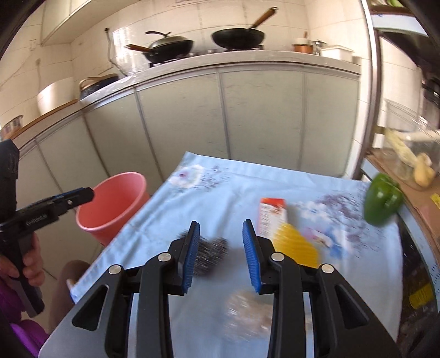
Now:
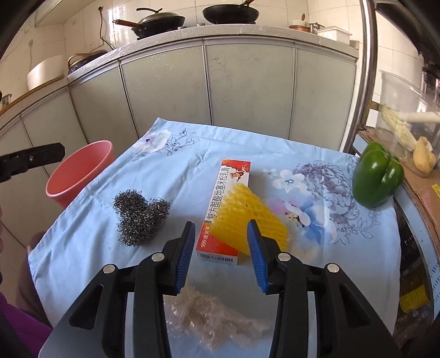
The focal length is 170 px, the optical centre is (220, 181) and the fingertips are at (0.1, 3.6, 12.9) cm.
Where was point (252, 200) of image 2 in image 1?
[291, 233]
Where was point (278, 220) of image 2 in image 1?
[311, 246]
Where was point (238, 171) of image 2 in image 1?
[275, 208]
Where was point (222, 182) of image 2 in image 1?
[266, 219]
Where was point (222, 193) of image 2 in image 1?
[268, 229]
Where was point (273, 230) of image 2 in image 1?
[309, 254]
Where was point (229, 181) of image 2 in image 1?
[271, 218]
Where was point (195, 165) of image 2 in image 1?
[235, 202]
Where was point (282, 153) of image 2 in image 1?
[306, 186]
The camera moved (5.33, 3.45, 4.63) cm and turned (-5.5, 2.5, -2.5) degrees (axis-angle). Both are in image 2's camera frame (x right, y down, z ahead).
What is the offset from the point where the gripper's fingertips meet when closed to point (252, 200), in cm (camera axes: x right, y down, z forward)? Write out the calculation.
Match in image 1: (291, 233)
Lens distortion: too large to triangulate
Estimated depth ≈ 15.6 cm
Right of the camera = (x - centre x) × depth / focal length = (252 - 220) × 15.6 / 170 = 2.9 cm
Down from the camera = (y - centre y) × depth / focal length = (200 - 181) × 15.6 / 170 = 1.7 cm
Offset = (right, down, depth) - fingertips = (2.9, 1.7, 15.6) - (0.1, 3.6, 12.9) = (2.8, -1.9, 2.7) cm
Is that point where the fingertips would close? no
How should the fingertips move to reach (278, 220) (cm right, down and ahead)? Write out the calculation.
Match in image 1: (311, 246)
Lens distortion: too large to triangulate
Estimated depth ≈ 16.2 cm
Right of the camera ≈ 5.9 cm
Down from the camera ≈ 3.9 cm
Offset = (right, down, depth) - fingertips = (5.9, 3.9, 16.2) - (0.1, 3.6, 12.9) = (5.8, 0.3, 3.3) cm
Is that point where the fingertips would close? no
